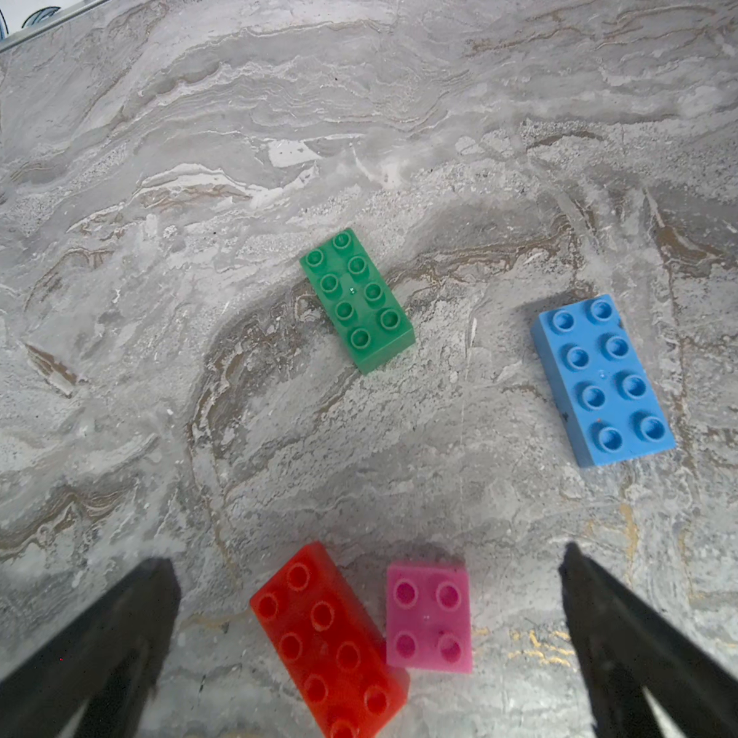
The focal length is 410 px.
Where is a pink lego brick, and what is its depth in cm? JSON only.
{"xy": [428, 608], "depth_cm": 15.7}
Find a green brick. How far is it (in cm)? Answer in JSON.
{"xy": [367, 316], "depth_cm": 19.9}
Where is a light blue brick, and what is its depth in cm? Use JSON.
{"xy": [605, 398], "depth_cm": 16.6}
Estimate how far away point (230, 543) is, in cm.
19.6
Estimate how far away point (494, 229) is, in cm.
22.1
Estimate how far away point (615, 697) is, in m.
0.081
